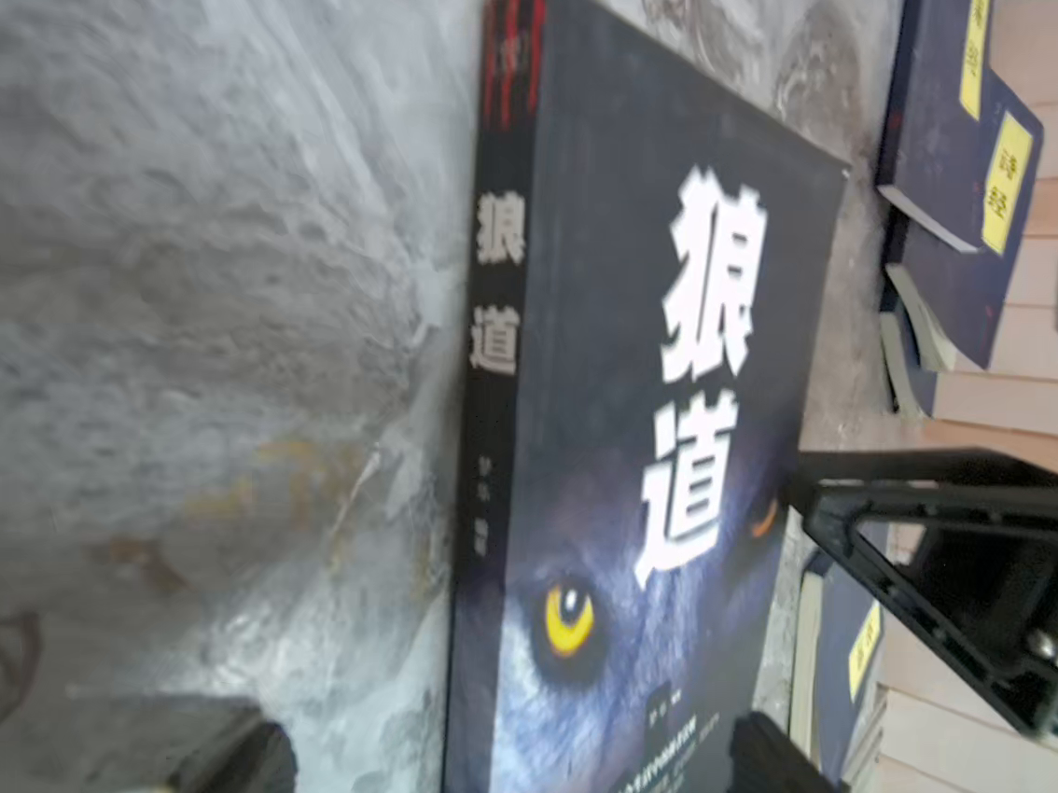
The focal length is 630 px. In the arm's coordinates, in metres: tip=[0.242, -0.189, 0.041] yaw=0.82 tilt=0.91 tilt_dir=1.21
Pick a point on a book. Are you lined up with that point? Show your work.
Book: pixel (655, 209)
Spot straight below the gripper: (398, 671)
Offset right in the picture ≈ 0.052 m
Offset up in the picture ≈ 0.077 m
Picture right, in the arm's axes = (cos(yaw), sin(yaw)) = (cos(0.82), sin(0.82)) = (0.682, 0.731)
Picture up, in the arm's axes = (-sin(yaw), cos(yaw)) = (-0.731, 0.682)
Move = offset right × picture right + offset up × picture up = 0.052 × (0.682, 0.731) + 0.077 × (-0.731, 0.682) = (-0.021, 0.091) m
Goal = tip + move = (0.242, -0.189) + (-0.021, 0.091) = (0.221, -0.098) m
Length of the move = √((-0.021)² + 0.091²) = 0.093 m
Lined up (within 0.02 m)? 0.093 ≥ 0.02, so no
